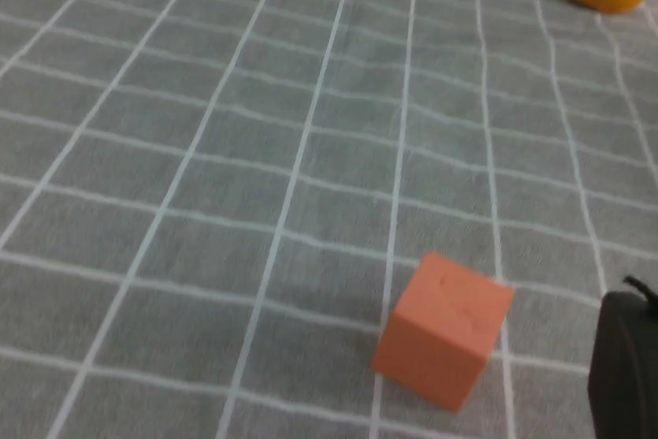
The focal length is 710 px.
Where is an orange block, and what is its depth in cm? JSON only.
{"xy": [444, 331], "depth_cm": 24.1}
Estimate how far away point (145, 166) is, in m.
0.321
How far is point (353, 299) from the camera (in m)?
0.291
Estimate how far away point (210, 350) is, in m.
0.256
